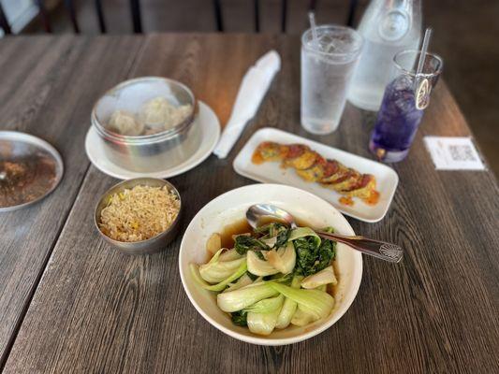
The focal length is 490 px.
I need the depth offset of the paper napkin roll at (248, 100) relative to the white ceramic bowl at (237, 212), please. The front-to-back separation from the white ceramic bowl at (237, 212) back to the paper napkin roll at (248, 100) is 18.4 centimetres.
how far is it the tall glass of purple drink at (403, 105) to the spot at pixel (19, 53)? From the tall glass of purple drink at (403, 105) to the spot at pixel (19, 53) it is 73.0 centimetres.
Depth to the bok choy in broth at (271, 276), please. The estimated depth of the bok choy in broth at (271, 276) from the camera is 56.4 centimetres.
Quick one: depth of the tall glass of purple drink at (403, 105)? The depth of the tall glass of purple drink at (403, 105) is 68.4 centimetres.
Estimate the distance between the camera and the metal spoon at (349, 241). The z-distance from the camera to the metal spoon at (349, 241) is 57.7 centimetres.
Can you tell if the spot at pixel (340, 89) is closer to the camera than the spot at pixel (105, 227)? no
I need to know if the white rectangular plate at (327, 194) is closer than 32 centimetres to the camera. no
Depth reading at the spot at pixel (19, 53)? The spot at pixel (19, 53) has a depth from the camera of 95.9 centimetres.
